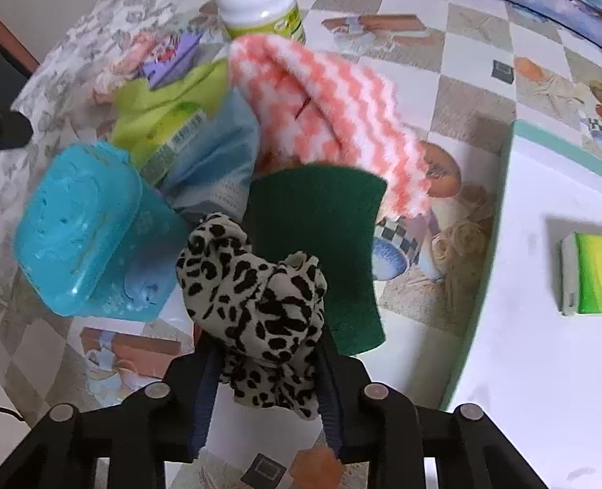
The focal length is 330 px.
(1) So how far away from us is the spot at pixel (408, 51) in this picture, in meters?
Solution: Approx. 0.227 m
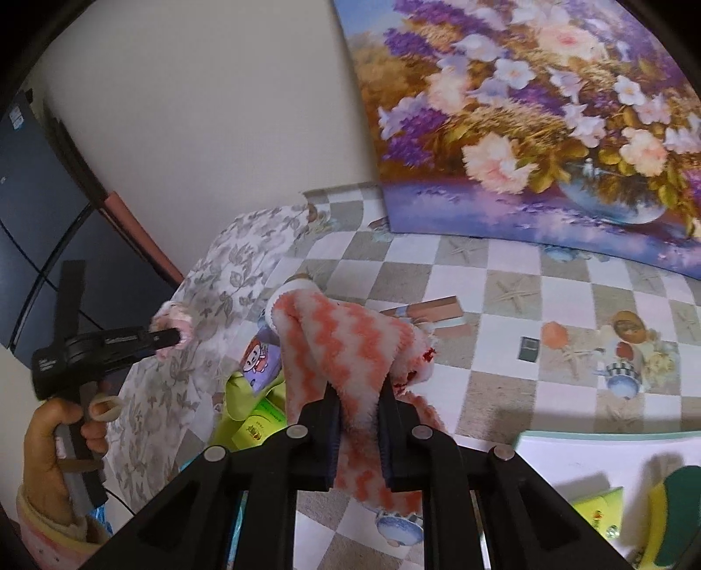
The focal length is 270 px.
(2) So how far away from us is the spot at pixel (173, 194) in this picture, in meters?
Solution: Approx. 0.724 m
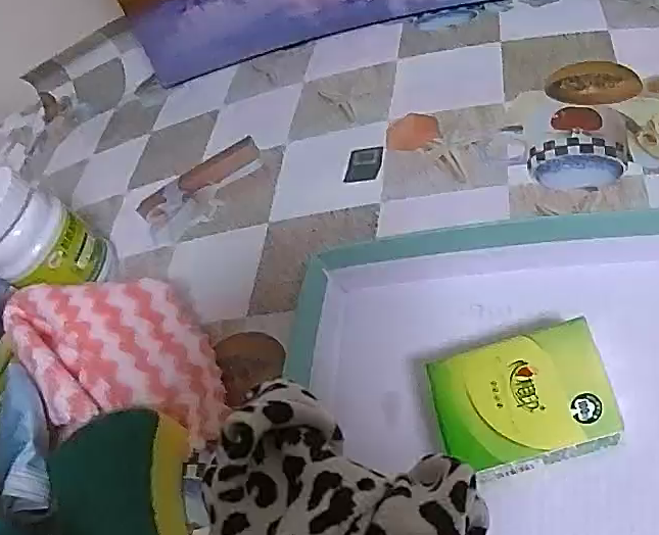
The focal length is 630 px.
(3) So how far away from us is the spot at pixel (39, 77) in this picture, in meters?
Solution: Approx. 0.579 m
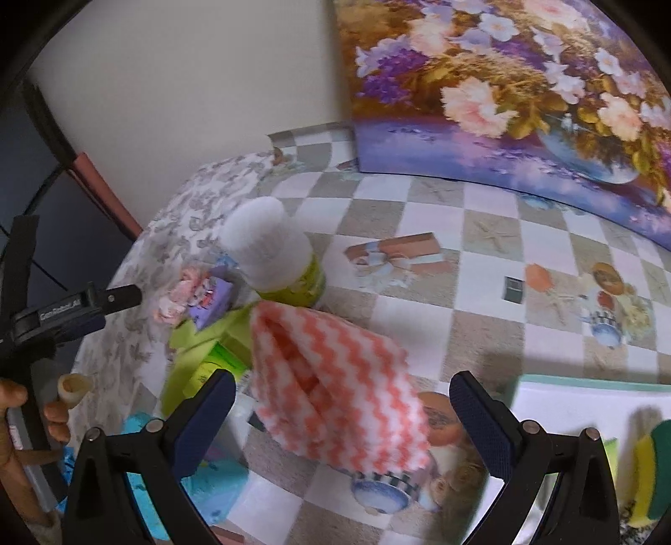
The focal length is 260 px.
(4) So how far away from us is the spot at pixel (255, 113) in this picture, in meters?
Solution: Approx. 0.403 m
